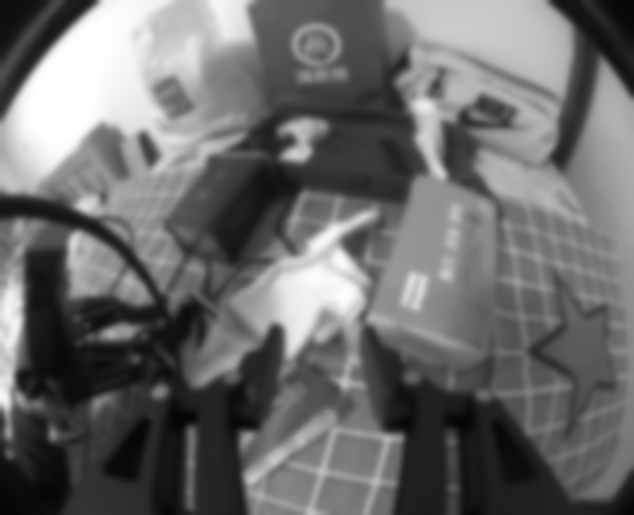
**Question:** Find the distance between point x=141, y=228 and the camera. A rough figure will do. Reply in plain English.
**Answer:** Looking through the camera, point x=141, y=228 is about 31 cm away.

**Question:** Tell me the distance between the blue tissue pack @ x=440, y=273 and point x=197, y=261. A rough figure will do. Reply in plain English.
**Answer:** The actual distance between the blue tissue pack @ x=440, y=273 and point x=197, y=261 is close to 25 cm.

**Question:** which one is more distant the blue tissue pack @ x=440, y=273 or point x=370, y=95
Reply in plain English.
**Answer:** Depth comparison of the blue tissue pack @ x=440, y=273 and point x=370, y=95: the farther is point x=370, y=95.

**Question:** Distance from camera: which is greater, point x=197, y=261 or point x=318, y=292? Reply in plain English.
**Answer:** Comparing how far point x=197, y=261 and point x=318, y=292 are from the camera, the farther is point x=197, y=261.

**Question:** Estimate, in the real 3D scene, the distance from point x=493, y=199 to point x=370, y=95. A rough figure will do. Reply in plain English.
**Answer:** The distance separating point x=493, y=199 and point x=370, y=95 is roughly 29 cm.

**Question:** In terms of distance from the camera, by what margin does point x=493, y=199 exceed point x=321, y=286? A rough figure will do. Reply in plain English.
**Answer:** The distance from the camera to point x=493, y=199 minus the distance to point x=321, y=286 comes out to 7 cm.

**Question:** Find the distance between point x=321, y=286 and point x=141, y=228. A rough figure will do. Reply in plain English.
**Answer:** The straight-line distance between point x=321, y=286 and point x=141, y=228 is 33 cm.

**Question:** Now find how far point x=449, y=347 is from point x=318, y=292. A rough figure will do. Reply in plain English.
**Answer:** The distance of point x=318, y=292 from point x=449, y=347 is about 10 cm.

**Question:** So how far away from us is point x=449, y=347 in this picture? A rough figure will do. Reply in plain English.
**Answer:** Point x=449, y=347 is at a depth of 14 cm.

